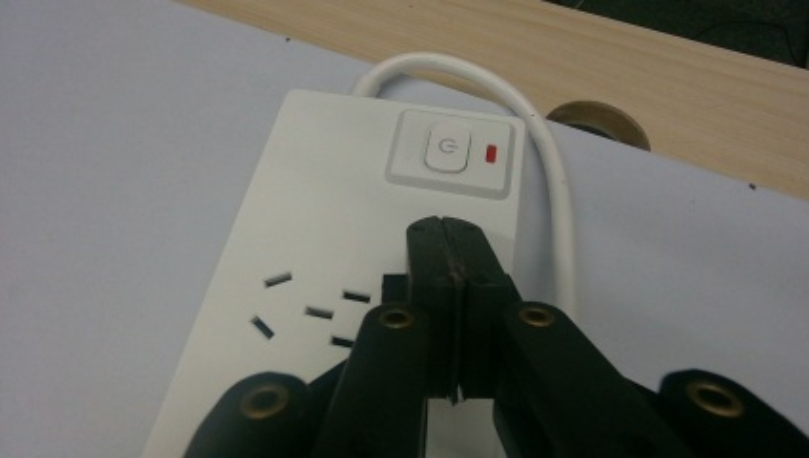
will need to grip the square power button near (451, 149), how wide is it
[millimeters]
approximately 37 millimetres

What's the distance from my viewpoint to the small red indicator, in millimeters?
approximately 131 millimetres

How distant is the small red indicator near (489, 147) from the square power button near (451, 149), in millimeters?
approximately 12 millimetres

